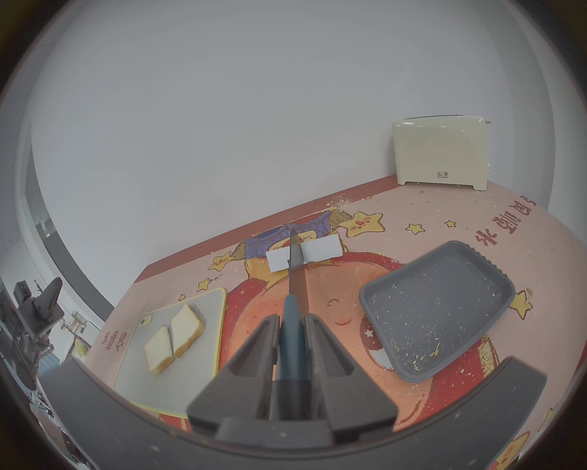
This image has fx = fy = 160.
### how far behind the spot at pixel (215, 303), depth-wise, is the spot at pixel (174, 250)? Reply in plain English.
Close to 28.5 centimeters.

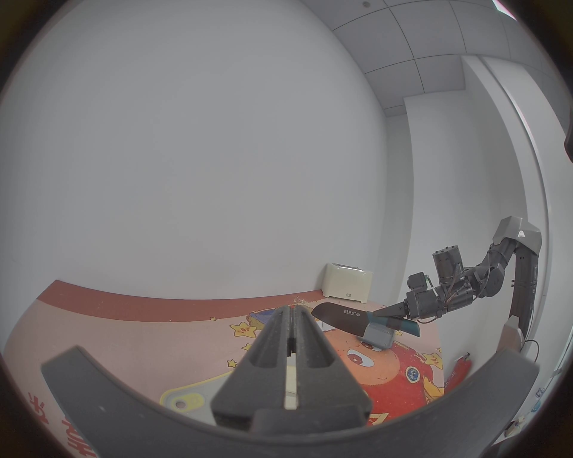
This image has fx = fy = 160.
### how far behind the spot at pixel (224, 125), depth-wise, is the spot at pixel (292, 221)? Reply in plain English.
Close to 21.4 centimeters.

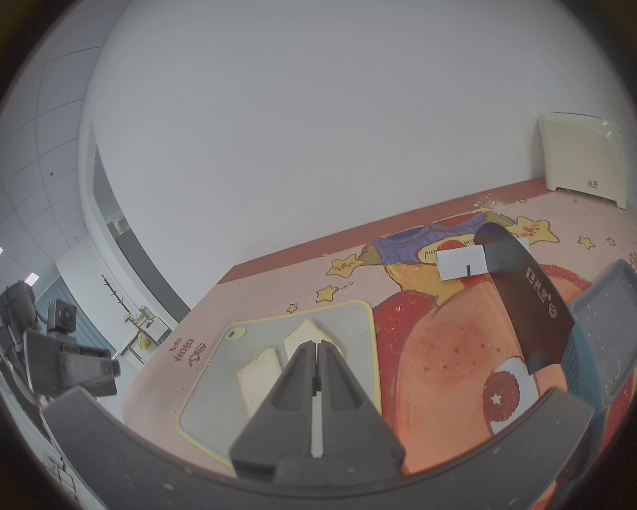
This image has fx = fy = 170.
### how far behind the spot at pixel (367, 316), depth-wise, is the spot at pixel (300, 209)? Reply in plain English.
Close to 23.6 centimeters.

